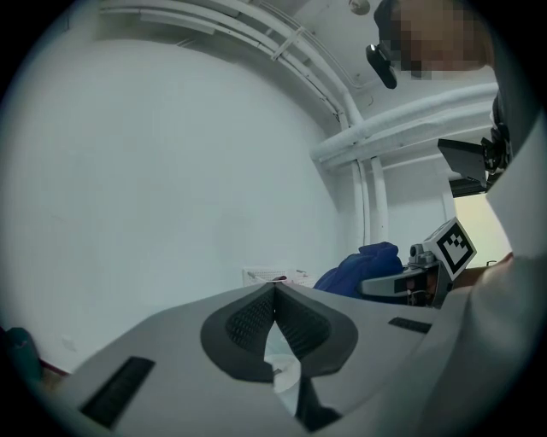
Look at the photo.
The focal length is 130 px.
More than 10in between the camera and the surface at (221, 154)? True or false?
True.
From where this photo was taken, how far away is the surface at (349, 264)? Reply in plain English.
Close to 7.6in.
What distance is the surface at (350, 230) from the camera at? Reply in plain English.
Roughly 49.4in from the viewpoint.
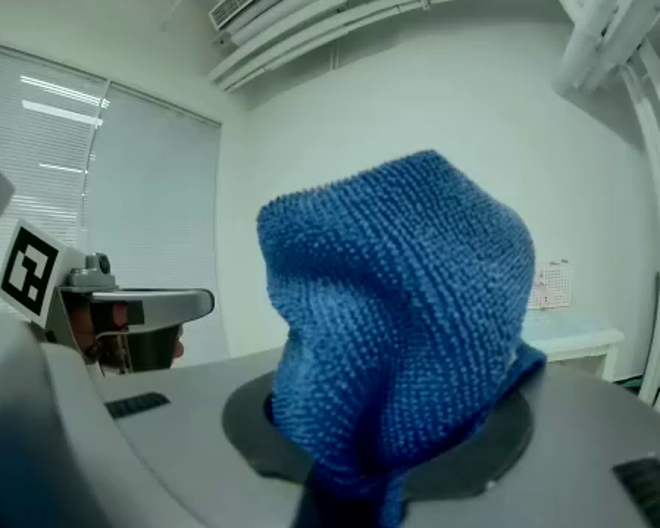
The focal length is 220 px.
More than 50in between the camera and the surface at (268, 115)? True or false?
True.
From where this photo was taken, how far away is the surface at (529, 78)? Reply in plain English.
Close to 27.5in.
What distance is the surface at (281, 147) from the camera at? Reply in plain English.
Roughly 72.5in from the viewpoint.
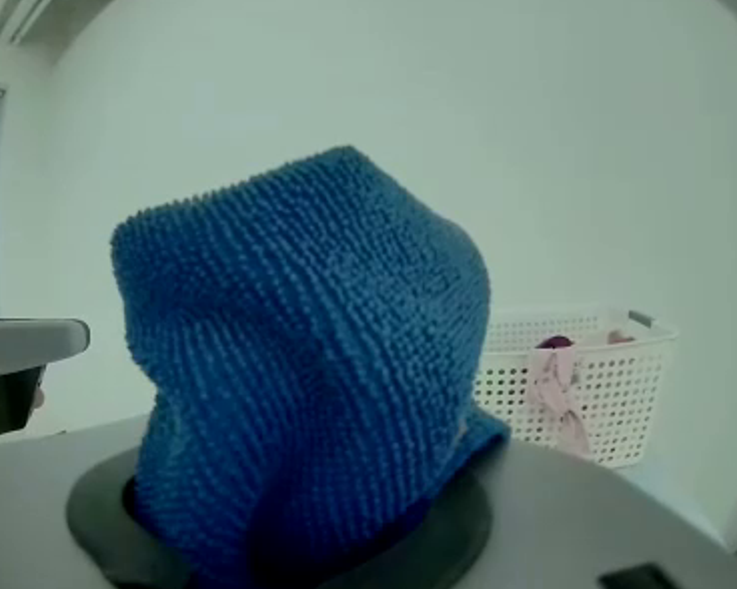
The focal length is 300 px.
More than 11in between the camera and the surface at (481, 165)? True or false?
True.
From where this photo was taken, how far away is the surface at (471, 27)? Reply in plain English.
Close to 21.5in.
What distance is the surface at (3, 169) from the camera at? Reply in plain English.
Roughly 32.7in from the viewpoint.
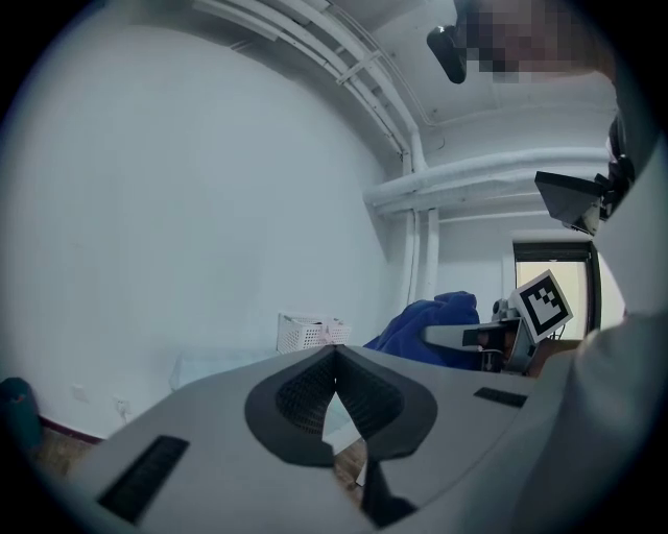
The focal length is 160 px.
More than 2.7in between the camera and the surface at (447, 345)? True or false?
True.
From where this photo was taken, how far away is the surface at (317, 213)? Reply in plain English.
Close to 39.3in.
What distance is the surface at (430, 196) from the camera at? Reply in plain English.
Roughly 41.8in from the viewpoint.
